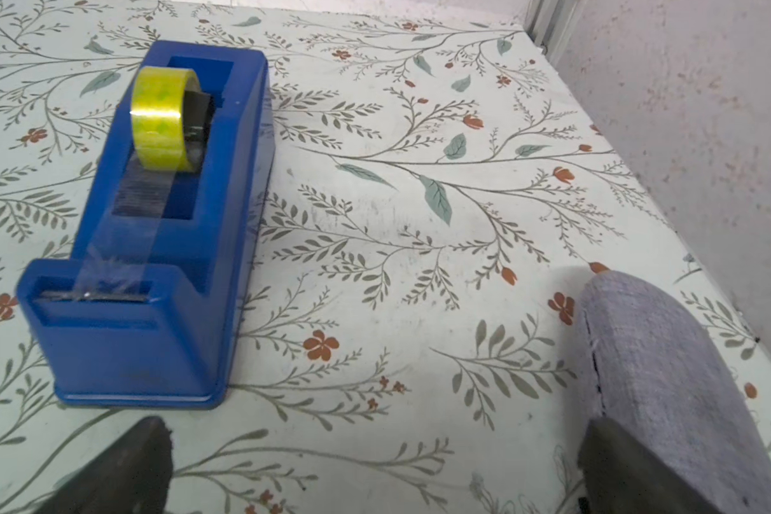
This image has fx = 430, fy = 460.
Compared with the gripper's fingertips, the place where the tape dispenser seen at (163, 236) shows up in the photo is higher.
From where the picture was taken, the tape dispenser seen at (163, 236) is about 6 inches away.
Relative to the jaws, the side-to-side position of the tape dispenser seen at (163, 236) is 3 inches left.
